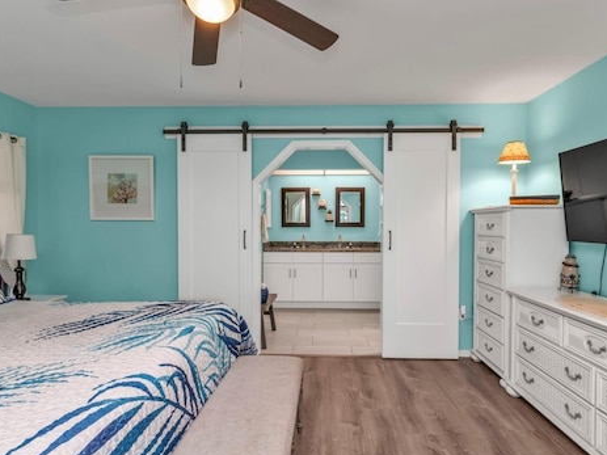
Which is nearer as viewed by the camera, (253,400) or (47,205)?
(253,400)

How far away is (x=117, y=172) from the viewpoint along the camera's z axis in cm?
377

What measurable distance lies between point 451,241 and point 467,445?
1849 mm

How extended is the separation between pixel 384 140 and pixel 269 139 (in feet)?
3.61

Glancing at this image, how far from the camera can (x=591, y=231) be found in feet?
7.92

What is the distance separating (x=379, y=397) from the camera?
9.10ft

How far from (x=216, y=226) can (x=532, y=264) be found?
2.73 m

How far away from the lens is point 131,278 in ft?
12.4

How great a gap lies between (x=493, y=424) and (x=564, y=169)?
69.9 inches

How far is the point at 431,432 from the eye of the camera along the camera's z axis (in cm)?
230

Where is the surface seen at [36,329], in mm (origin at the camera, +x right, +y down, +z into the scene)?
(-1314, 505, 1887)

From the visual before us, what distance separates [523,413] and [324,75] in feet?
9.13

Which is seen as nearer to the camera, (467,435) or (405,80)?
(467,435)

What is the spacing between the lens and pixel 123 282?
3788 millimetres

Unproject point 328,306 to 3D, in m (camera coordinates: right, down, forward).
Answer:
(0.37, 1.17, 5.62)

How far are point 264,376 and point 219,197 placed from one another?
213 cm

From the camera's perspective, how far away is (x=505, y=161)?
126 inches

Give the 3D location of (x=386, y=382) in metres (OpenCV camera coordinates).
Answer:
(0.67, 1.26, 3.06)

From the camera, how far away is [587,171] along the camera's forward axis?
94.2 inches

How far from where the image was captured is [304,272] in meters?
5.64

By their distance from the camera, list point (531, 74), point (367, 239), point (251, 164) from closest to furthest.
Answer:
1. point (531, 74)
2. point (251, 164)
3. point (367, 239)

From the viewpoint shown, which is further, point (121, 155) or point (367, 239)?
point (367, 239)

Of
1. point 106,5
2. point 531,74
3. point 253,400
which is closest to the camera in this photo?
point 253,400
